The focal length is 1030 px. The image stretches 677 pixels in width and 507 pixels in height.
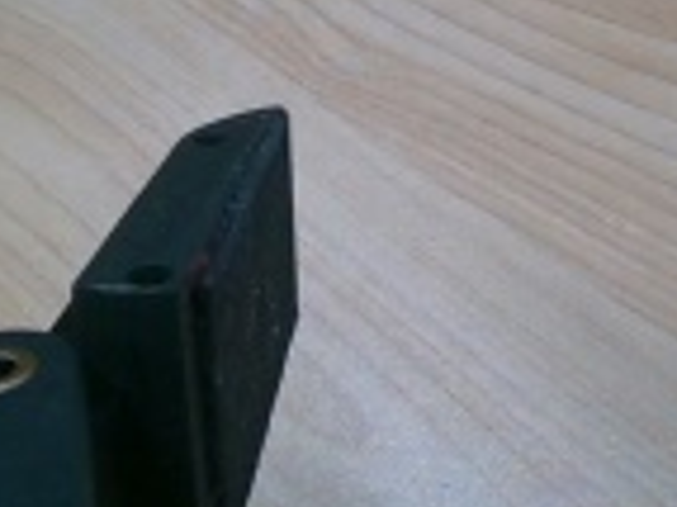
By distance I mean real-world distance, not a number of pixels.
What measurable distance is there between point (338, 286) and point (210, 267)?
9.1cm

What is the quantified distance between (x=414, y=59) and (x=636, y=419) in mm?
86

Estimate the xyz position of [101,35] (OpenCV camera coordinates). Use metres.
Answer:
(-0.046, -0.043, 0.203)

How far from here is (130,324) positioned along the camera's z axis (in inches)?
2.90

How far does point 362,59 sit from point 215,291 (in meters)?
0.133

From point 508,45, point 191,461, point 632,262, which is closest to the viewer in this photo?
point 191,461

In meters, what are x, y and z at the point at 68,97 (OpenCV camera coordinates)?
(-0.048, -0.029, 0.192)

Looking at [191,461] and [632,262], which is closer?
[191,461]

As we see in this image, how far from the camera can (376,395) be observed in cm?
15.4

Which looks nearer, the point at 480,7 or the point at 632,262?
the point at 632,262

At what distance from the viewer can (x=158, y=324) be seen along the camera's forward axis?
7.3 centimetres

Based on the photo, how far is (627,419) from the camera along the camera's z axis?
0.501ft

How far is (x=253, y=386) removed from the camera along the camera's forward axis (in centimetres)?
8.9

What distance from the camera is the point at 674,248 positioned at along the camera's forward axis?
0.574 ft

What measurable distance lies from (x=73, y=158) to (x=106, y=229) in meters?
0.018

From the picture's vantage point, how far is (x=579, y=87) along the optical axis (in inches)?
7.89

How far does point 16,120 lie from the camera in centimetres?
18.7

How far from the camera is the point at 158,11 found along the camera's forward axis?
0.209 metres

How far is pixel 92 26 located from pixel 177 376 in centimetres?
14.6

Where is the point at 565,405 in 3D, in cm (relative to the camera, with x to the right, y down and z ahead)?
(3.4, 2.3, 15.4)

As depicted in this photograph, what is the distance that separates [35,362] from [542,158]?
13.1 centimetres

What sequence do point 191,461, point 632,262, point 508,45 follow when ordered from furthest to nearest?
point 508,45 > point 632,262 > point 191,461

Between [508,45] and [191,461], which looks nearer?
[191,461]
